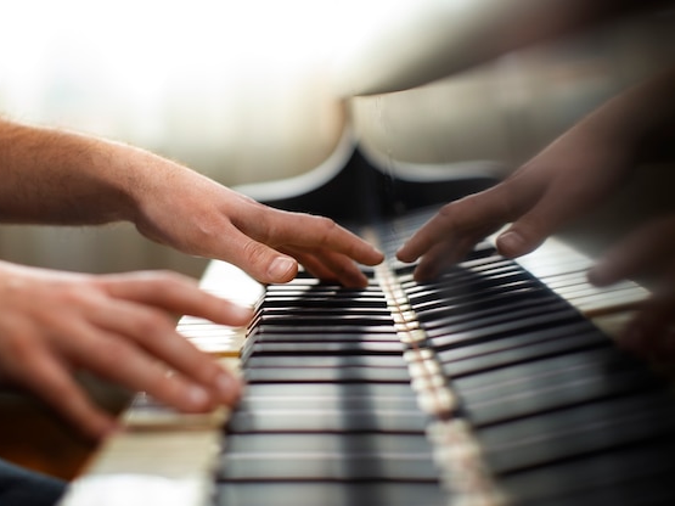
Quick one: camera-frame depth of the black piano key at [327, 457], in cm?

54 cm

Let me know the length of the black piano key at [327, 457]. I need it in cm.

9 cm

